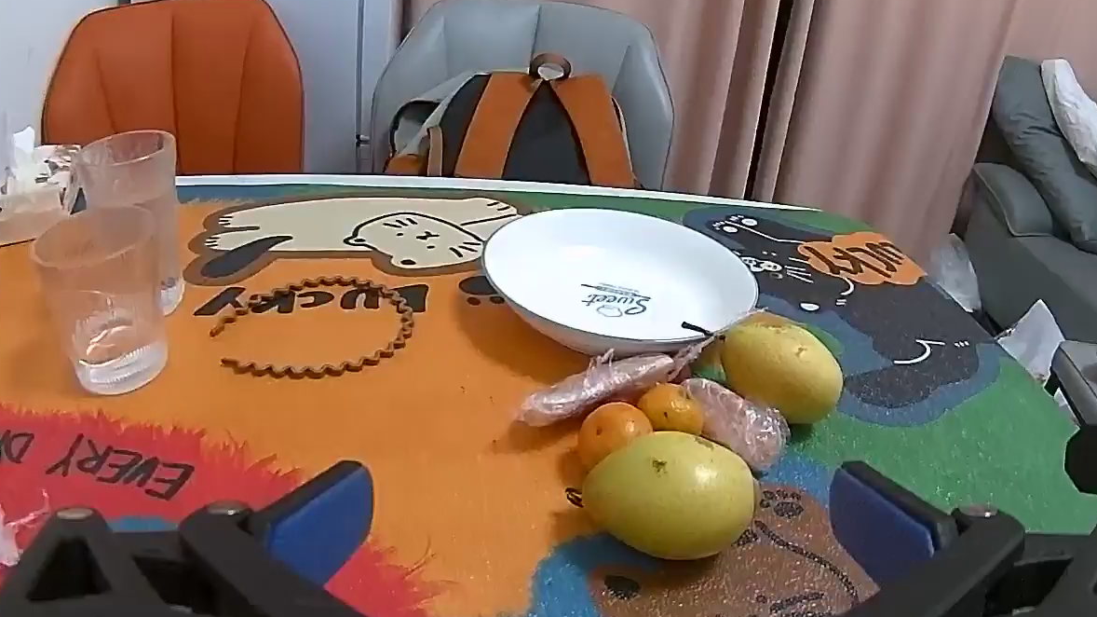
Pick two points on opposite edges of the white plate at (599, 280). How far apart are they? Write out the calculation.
Actual size ≈ 20.1 cm
Edge pixels: (487, 276), (756, 288)
Size in the image = √((756 − 487)² + (288 − 276)²) = 269 px
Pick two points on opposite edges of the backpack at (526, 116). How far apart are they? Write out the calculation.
Actual size ≈ 34.1 cm
Edge pixels: (398, 109), (623, 122)
Size in the image = √((623 − 398)² + (122 − 109)²) = 225 px
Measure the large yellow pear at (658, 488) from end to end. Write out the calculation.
Actual size ≈ 7.6 cm
Edge pixels: (600, 462), (744, 527)
Size in the image = √((744 − 600)² + (527 − 462)²) = 158 px
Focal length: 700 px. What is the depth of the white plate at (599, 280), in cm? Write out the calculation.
Depth = focal length × actual size ÷ size in the image = 700 × 20.1 ÷ 269 = 52.3 cm
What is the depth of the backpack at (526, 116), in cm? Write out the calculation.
Depth = focal length × actual size ÷ size in the image = 700 × 34.1 ÷ 225 = 106.1 cm
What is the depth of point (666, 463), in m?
0.311
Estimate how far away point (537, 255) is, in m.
0.553
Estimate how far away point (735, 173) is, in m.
1.928
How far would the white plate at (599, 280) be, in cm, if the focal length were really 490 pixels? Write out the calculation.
Depth = focal length × actual size ÷ size in the image = 490 × 20.1 ÷ 269 = 36.6 cm
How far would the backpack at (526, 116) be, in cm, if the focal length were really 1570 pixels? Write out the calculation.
Depth = focal length × actual size ÷ size in the image = 1570 × 34.1 ÷ 225 = 237.9 cm
